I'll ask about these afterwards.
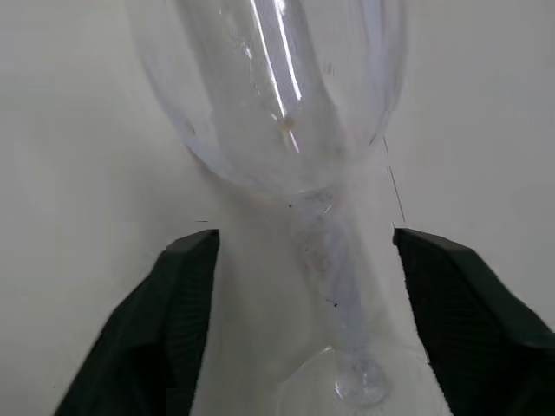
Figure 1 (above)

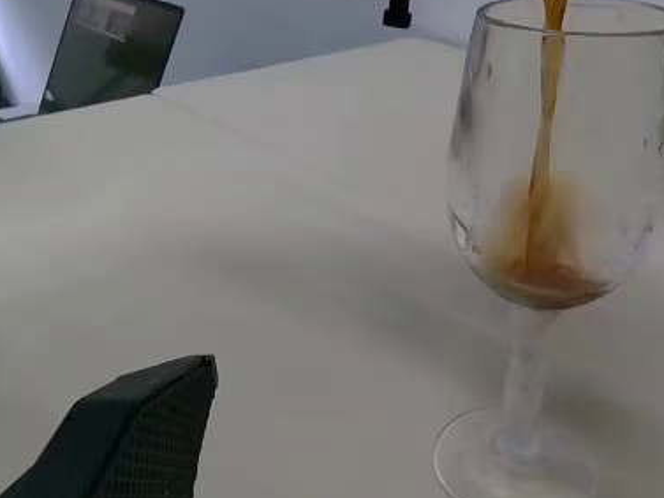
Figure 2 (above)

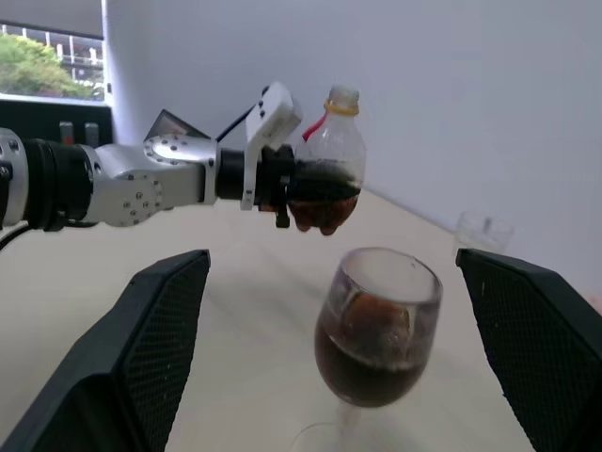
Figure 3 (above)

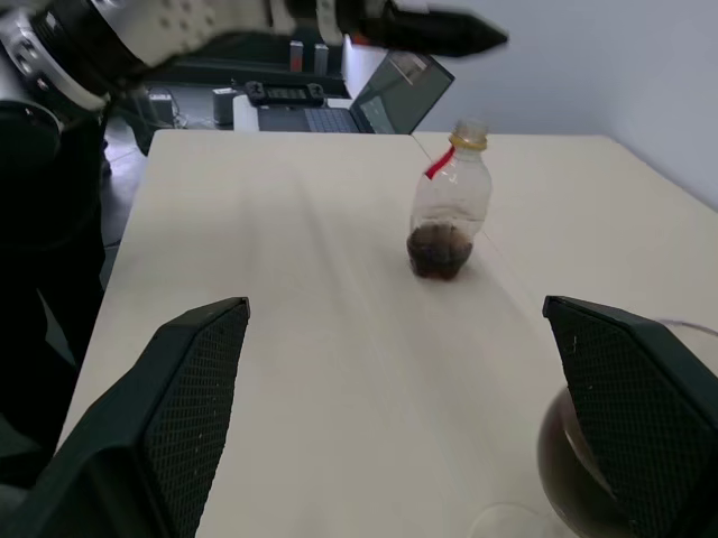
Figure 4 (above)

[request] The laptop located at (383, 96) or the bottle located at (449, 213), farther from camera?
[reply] laptop
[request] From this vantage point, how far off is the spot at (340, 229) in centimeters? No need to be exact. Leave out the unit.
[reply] 49
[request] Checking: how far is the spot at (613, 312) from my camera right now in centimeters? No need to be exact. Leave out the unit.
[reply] 8
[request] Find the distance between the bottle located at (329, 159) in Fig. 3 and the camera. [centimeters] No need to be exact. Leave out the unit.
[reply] 32
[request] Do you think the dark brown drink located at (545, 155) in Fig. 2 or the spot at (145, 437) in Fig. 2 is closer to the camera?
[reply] spot at (145, 437) in Fig. 2
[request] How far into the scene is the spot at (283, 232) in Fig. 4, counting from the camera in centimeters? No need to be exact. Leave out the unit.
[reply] 47
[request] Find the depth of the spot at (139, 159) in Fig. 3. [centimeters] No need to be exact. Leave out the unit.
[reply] 30
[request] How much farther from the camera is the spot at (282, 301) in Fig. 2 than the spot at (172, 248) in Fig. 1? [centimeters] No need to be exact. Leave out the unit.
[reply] 32
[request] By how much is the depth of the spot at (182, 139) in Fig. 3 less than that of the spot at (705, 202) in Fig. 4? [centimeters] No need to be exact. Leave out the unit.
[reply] 34
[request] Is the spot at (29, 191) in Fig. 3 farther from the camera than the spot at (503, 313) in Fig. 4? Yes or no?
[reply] no
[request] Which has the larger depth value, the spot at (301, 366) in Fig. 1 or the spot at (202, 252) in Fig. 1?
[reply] spot at (301, 366) in Fig. 1
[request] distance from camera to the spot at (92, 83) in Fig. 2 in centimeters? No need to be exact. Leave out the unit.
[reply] 104
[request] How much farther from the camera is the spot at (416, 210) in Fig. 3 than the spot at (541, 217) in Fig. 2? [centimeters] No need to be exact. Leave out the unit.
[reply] 61
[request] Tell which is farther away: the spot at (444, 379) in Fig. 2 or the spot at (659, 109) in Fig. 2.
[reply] spot at (444, 379) in Fig. 2
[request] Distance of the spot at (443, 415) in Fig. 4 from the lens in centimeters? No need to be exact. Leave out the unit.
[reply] 32
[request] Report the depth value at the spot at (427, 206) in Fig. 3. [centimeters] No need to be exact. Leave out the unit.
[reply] 79
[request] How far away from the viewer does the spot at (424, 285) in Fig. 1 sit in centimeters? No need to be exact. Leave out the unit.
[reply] 8
